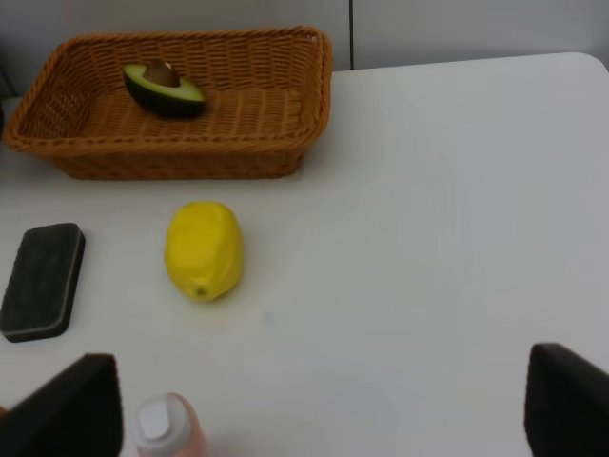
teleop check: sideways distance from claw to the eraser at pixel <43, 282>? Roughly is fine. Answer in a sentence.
Taken left-right from the claw, the eraser at pixel <43, 282> is located 207mm to the left.

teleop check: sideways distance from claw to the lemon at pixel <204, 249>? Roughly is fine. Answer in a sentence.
Taken left-right from the claw, the lemon at pixel <204, 249> is located 76mm to the left.

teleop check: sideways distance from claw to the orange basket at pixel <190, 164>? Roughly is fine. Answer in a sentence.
Taken left-right from the claw, the orange basket at pixel <190, 164> is located 104mm to the left.

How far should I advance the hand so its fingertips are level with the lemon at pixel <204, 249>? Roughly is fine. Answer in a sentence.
Projected onto the approach axis, the distance from the fingertips to the lemon at pixel <204, 249> comes to 287mm.

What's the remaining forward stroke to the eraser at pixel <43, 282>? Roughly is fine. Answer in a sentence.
Measured along the approach axis, the fingertips are short of the eraser at pixel <43, 282> by 308mm.

